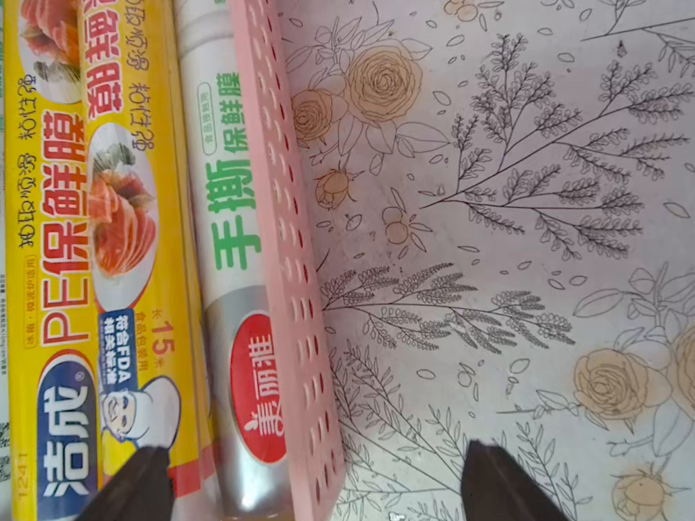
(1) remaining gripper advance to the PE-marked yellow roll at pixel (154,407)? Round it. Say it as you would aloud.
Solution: five centimetres
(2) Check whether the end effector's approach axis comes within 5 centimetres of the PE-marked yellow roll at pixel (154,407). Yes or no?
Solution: no
